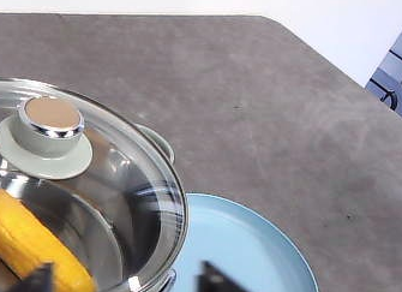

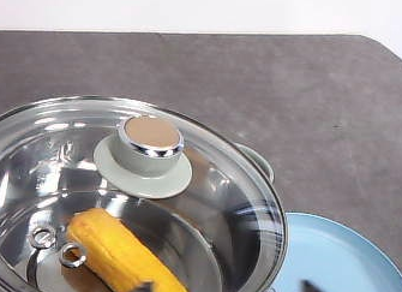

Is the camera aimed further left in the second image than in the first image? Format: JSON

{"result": "yes"}

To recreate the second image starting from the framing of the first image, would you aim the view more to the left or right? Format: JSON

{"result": "left"}

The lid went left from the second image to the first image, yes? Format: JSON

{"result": "yes"}

